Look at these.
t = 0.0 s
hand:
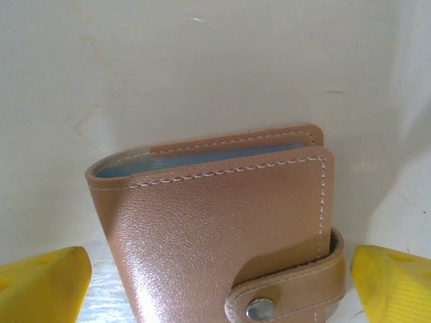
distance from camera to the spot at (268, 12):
7.9 centimeters
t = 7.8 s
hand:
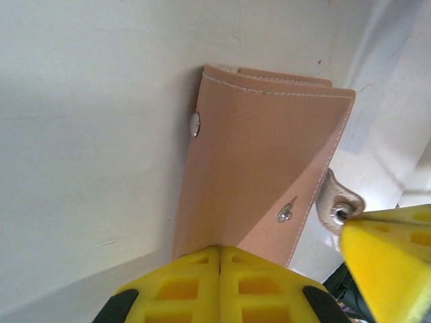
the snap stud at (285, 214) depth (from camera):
11.0 centimeters
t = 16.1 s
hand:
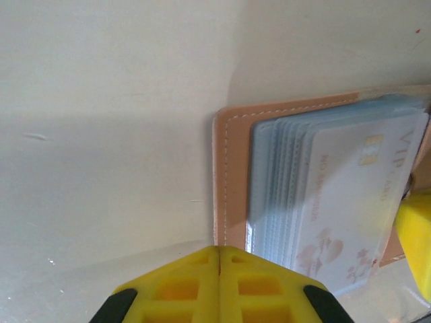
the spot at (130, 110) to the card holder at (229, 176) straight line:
3.7 centimeters
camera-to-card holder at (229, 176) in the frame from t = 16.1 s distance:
8.8 centimeters
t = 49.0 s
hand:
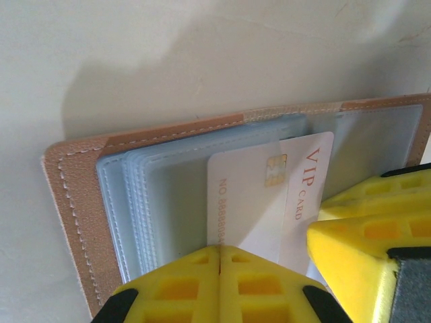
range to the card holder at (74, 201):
7.0 centimeters
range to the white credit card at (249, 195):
9.2 centimeters
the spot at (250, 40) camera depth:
8.1 centimeters
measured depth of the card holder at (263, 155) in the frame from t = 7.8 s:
8.2 centimeters
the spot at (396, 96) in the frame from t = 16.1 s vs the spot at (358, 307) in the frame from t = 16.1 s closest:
The spot at (396, 96) in the frame from t = 16.1 s
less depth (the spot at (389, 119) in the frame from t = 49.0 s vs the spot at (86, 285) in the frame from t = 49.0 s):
The spot at (86, 285) in the frame from t = 49.0 s
